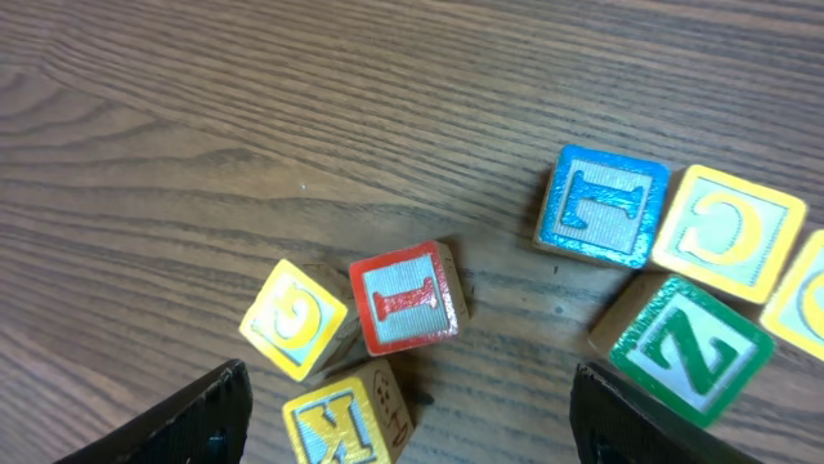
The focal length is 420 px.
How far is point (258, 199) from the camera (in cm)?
17.8
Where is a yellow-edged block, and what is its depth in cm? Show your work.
Position in the image: (734, 219)
Edges: (707, 285), (748, 182)
Size in the image = √((748 − 707)² + (285 − 182)²) = 111 px
True size ≈ 2.9 cm
Depth = focal length × true size / size in the image = 420 × 2.9 / 111 = 11.0 cm
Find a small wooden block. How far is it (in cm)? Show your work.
Position in the image: (410, 302)
Edges: (396, 251), (421, 344)
Size in the image = √((421 − 396)² + (344 − 251)²) = 96 px
True size ≈ 2.9 cm
Depth = focal length × true size / size in the image = 420 × 2.9 / 96 = 12.7 cm
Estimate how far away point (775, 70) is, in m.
0.14
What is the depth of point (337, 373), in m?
0.16
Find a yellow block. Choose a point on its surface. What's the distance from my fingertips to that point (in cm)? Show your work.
Where the fingertips would meet: at (407, 383), depth ≈ 9.5 cm
Yellow block: at (296, 315), depth ≈ 13.7 cm
Forward = object depth − fingertip depth = 13.7 − 9.5 = 4.2 cm
Right of the fingertips ≈ -3.6 cm
Down from the fingertips ≈ -0.7 cm
Straight-line distance = √(forward² + right² + down²) = √(4.2² + (-3.6)² + (-0.7)²) = 5.6 cm
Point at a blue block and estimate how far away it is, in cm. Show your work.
Position in the image: (608, 187)
Edges: (548, 192), (658, 220)
Size in the image = √((658 − 548)² + (220 − 192)²) = 114 px
True size ≈ 3.0 cm
Depth = focal length × true size / size in the image = 420 × 3.0 / 114 = 11.1 cm
